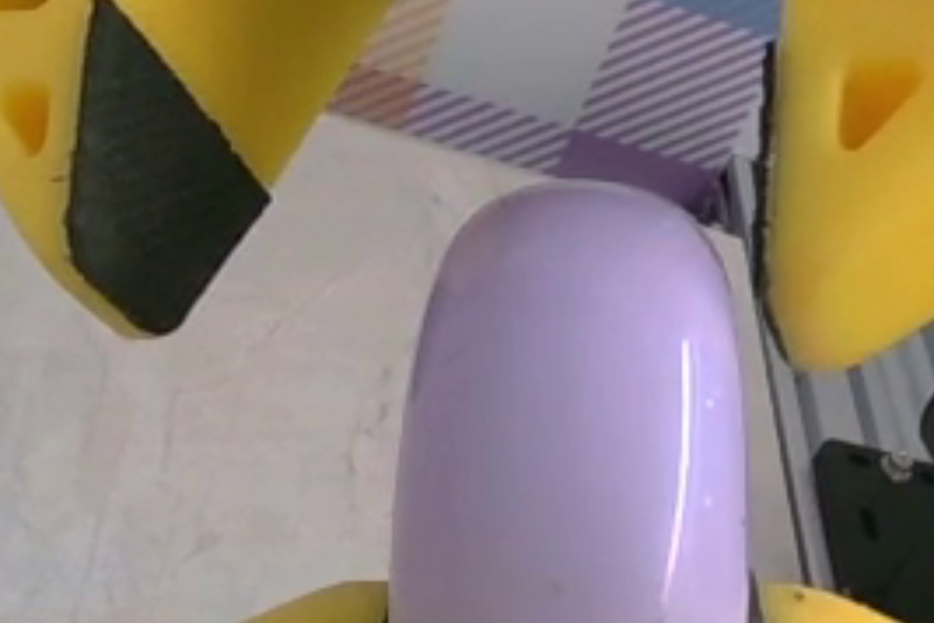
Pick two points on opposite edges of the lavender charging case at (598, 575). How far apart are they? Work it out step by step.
Actual span: about 1.9 cm
Edges: (390, 575), (746, 575)
Span in pixels = 746 - 390 = 356 px
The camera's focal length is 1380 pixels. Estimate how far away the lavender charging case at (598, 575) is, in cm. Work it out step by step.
Depth = focal length * actual span / span in pixels = 1380 * 1.9 / 356 = 7.4 cm
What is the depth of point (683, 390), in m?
0.072
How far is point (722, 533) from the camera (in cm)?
7.1
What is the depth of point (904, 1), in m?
0.086
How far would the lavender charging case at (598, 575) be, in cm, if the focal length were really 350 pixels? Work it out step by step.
Depth = focal length * actual span / span in pixels = 350 * 1.9 / 356 = 1.9 cm
